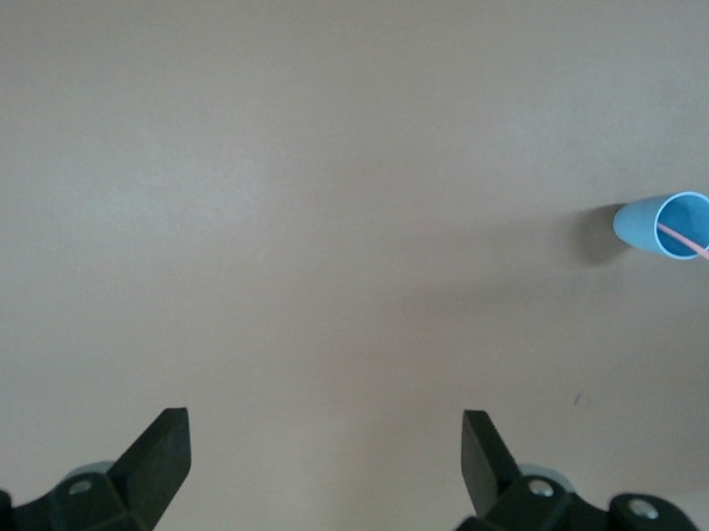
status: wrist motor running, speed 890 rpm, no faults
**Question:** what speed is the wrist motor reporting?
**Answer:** The wrist motor is reporting 890 rpm.

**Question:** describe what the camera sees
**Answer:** A light blue cup with a thin pink stick in it is at the right edge of a plain pale surface, with two black gripper fingers at the bottom.

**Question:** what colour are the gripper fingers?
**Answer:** Black

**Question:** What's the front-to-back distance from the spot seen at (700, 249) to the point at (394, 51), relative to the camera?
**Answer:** Around 77 mm deeper.

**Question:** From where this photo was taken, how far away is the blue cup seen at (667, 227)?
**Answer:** 560 mm from the camera.

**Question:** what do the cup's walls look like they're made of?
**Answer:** The cup looks like it's made of plastic.

